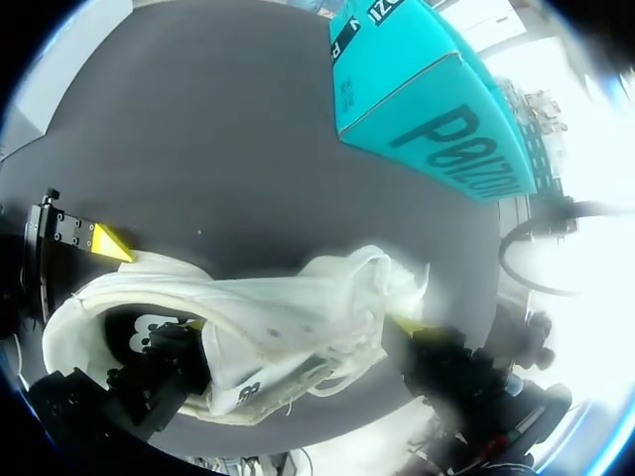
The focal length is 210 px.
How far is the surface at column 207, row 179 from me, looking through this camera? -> 15.5 cm
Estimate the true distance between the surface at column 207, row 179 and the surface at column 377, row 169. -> 18.2 cm
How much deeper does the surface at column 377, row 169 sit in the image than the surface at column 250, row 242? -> 5.8 cm
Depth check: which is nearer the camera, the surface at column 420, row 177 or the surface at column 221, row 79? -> the surface at column 221, row 79
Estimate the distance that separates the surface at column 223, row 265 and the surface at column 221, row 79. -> 19.0 cm
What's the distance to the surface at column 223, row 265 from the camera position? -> 15.9 cm
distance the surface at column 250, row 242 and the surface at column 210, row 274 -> 4.3 cm
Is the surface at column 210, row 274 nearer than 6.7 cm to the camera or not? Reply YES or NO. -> NO
